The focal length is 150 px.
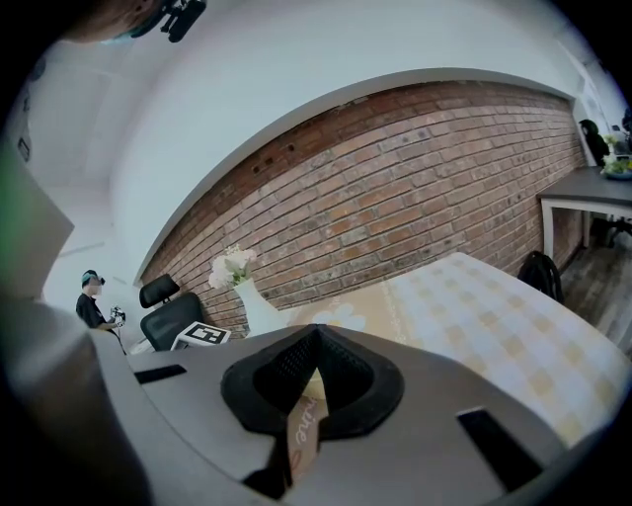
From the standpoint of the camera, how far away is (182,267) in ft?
3.09

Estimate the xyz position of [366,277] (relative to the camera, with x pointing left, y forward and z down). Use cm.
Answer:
(-22.3, 64.4, 11.9)

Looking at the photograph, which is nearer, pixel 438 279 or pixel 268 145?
pixel 438 279

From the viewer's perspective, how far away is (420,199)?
0.52 metres

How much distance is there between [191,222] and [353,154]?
41.08 inches

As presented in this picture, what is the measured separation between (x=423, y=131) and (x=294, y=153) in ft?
1.86

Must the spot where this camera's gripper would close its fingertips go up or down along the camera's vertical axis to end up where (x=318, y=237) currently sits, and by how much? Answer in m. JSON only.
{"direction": "up", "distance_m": 0.110}

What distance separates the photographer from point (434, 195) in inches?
19.82

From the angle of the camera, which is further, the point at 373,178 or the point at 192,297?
the point at 192,297

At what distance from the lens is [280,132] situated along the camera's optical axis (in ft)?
1.73

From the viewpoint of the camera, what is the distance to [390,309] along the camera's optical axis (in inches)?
13.25

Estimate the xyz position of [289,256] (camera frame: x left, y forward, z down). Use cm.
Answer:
(13.0, 70.5, 2.8)

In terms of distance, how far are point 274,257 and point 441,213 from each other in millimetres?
791

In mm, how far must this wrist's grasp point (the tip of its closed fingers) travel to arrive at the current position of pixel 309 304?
480

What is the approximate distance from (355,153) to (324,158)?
13.3cm

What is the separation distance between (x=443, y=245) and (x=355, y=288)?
440 millimetres

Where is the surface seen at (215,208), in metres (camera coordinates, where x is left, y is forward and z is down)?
(0.579, 0.743, -0.244)

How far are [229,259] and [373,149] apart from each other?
647mm

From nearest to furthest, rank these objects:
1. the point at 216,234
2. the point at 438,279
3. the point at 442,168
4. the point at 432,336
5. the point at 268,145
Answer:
the point at 432,336, the point at 438,279, the point at 442,168, the point at 268,145, the point at 216,234

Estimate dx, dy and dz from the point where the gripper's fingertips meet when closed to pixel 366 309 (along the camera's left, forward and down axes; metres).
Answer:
(-0.144, 0.277, 0.110)

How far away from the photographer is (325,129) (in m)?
0.54

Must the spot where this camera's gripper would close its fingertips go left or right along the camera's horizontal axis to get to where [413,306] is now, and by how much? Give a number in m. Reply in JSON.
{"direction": "right", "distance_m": 0.234}

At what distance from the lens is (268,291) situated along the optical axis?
782 mm

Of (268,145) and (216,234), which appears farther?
(216,234)

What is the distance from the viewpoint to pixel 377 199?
0.56 meters

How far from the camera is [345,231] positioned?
62.2 cm

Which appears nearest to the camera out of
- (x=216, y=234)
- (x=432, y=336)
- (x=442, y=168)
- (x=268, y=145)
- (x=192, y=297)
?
(x=432, y=336)
